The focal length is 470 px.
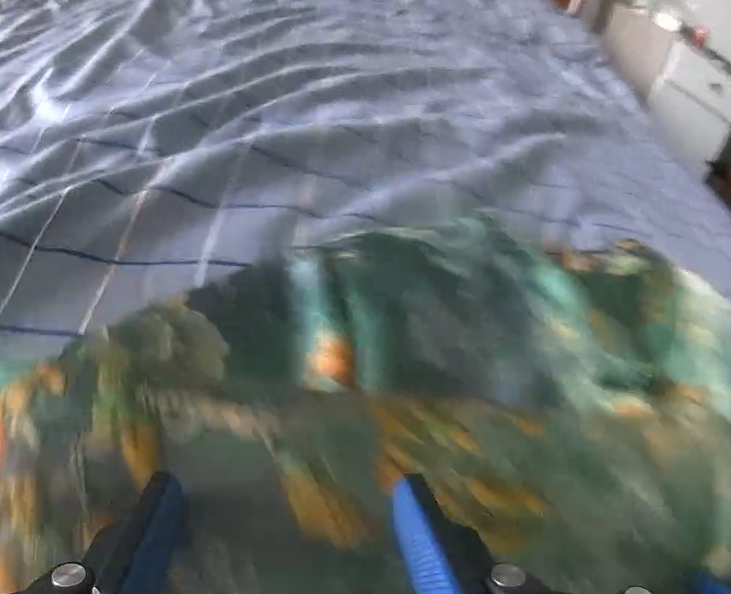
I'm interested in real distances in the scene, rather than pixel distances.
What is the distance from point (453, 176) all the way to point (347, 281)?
0.20 metres

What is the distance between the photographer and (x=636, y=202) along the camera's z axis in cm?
46.3

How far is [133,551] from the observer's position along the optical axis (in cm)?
7.0

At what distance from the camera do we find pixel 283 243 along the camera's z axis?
258mm

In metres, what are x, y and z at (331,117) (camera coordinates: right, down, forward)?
(-0.025, -0.156, 0.383)

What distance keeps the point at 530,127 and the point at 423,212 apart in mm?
297

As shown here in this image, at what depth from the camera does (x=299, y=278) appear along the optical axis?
201 mm

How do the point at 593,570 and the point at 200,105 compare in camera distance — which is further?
the point at 200,105

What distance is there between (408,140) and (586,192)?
189 millimetres

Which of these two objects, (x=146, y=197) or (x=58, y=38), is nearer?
(x=146, y=197)

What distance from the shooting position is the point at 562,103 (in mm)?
670

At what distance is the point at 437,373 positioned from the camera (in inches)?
7.58

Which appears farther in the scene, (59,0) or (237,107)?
(59,0)

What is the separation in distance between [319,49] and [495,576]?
64.7cm

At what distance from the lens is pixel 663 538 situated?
0.14 m

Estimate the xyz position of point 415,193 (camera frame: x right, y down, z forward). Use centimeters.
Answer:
(3.7, -7.4, 32.7)

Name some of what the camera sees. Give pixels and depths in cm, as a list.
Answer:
- garment [440, 393]: 18.7 cm
- wrinkled blue checked sheet [136, 127]: 31.3 cm

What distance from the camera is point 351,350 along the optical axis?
0.587 feet
